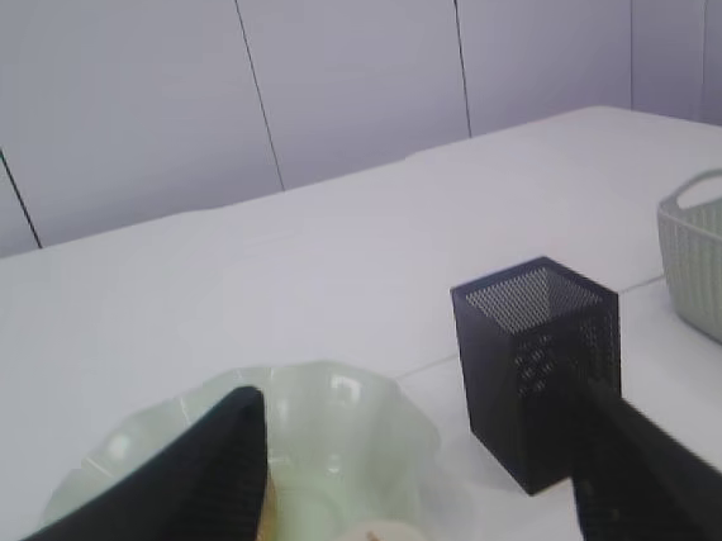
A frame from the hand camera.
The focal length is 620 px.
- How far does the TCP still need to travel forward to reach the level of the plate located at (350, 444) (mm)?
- 234 mm
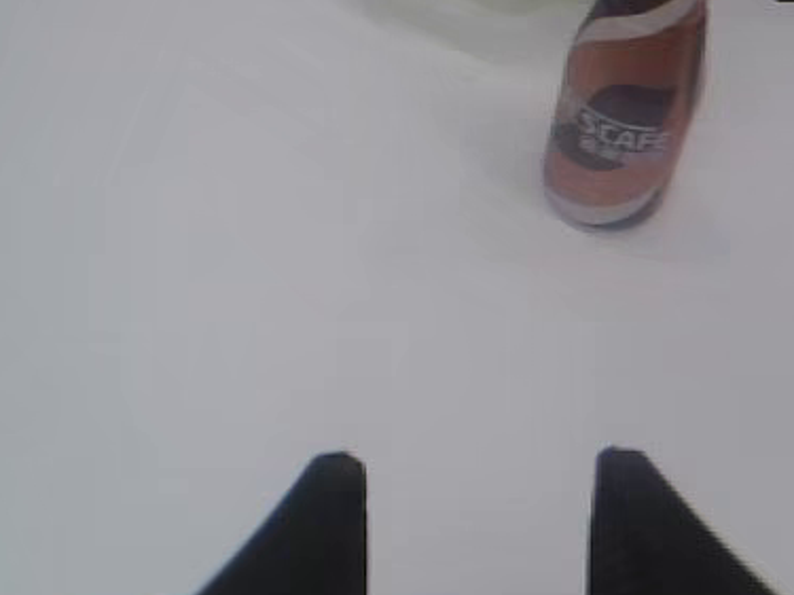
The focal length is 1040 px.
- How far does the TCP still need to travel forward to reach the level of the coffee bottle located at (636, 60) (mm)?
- 294 mm
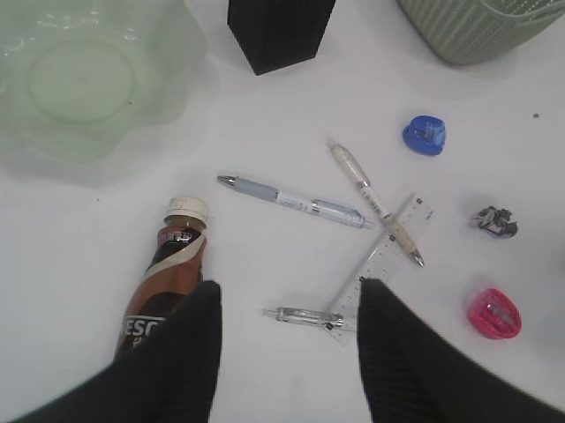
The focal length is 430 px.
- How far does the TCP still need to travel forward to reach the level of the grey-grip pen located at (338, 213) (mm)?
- 264 mm
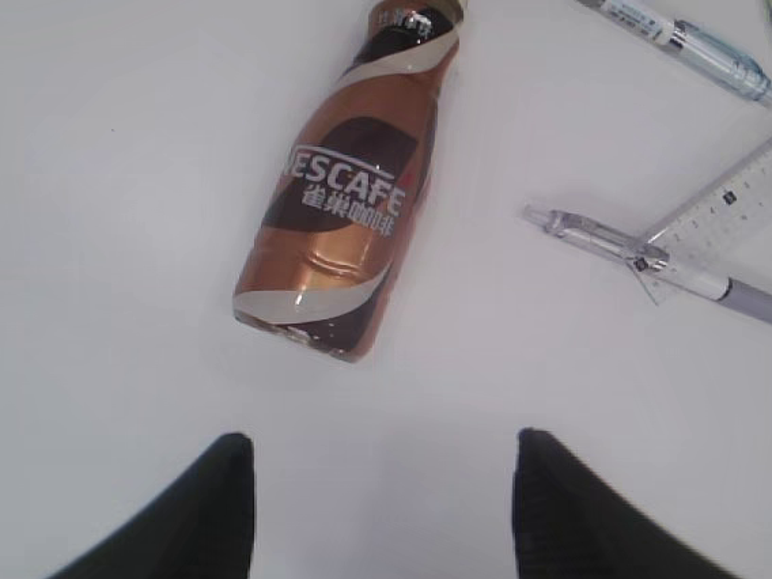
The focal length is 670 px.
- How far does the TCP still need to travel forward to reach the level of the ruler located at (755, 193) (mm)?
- 196 mm
